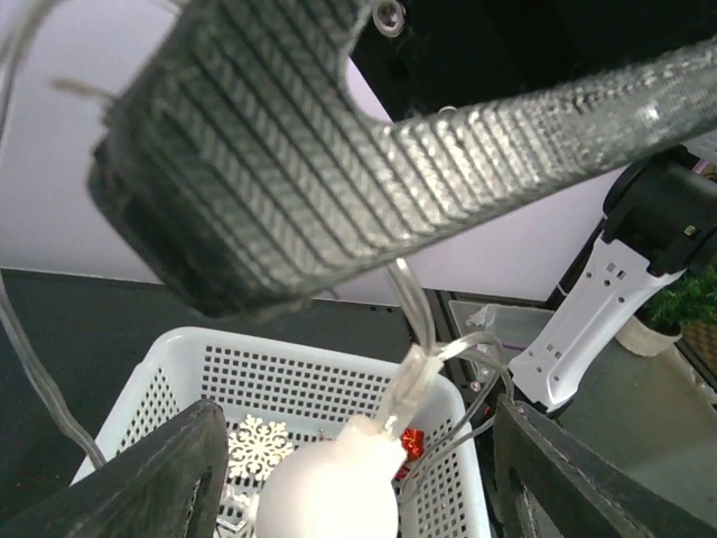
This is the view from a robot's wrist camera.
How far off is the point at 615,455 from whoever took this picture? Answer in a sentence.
Measured from the camera, the point at 615,455 is 0.624 m away.
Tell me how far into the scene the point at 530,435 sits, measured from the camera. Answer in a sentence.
Relative to the camera, the point at 530,435 sits at a depth of 0.075 m.
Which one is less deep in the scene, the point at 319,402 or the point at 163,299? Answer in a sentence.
Of the two, the point at 319,402 and the point at 163,299, the one nearest the camera is the point at 319,402.
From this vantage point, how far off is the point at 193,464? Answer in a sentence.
The range from the camera to the point at 193,464 is 0.077 m.
